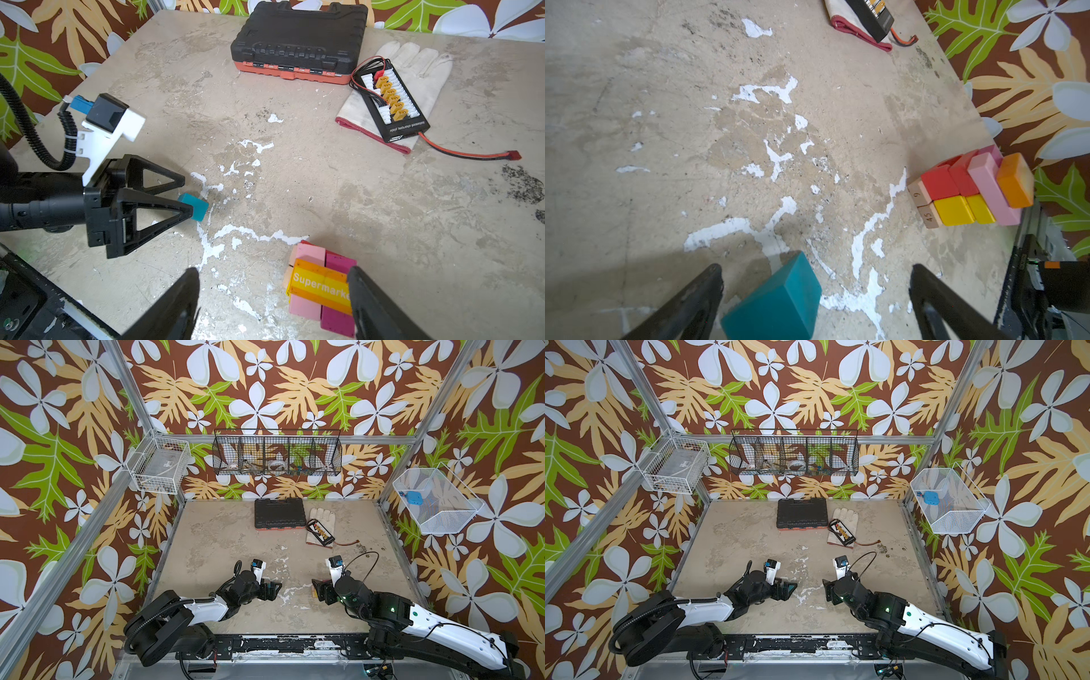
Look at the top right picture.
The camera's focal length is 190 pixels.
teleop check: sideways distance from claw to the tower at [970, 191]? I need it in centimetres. 15.2 centimetres right
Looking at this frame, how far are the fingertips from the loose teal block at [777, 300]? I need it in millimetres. 22 millimetres
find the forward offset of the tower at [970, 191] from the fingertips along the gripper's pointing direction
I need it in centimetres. 9.3 centimetres
